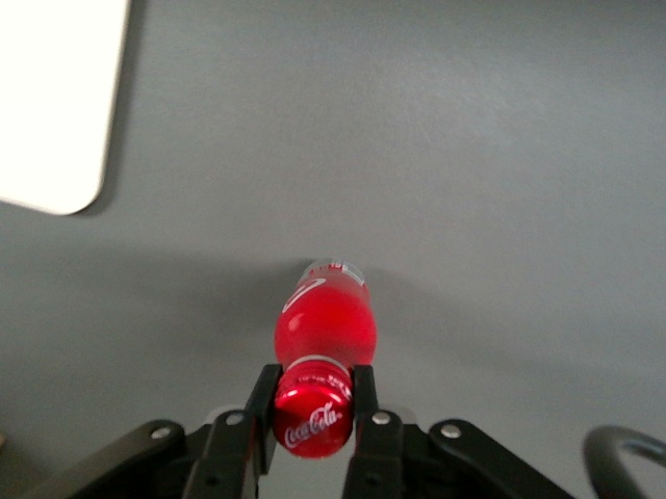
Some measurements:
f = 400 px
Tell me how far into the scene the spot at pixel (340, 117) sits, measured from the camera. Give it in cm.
34.5 centimeters
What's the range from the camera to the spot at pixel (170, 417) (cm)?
38.7 centimeters
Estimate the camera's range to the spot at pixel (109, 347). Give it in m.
0.377 meters
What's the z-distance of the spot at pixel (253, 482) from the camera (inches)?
4.6 inches
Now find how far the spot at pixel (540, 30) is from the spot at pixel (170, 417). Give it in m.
0.485 meters
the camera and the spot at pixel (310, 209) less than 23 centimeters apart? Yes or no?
no
